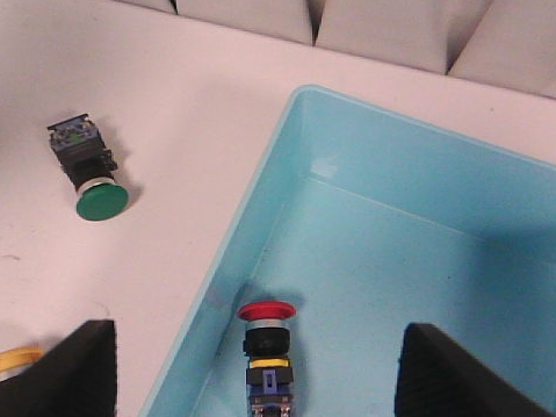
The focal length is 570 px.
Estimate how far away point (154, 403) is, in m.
0.284
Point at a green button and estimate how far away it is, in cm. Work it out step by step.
Location: (101, 202)
Edge pixels: (78, 202), (127, 202)
Apparent size = 127 - 78 = 49 px
True size ~ 3.6 cm
Depth = focal length * true size / apparent size = 570 * 3.6 / 49 = 41.9 cm
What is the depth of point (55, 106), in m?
0.480
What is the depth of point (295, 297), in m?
0.409
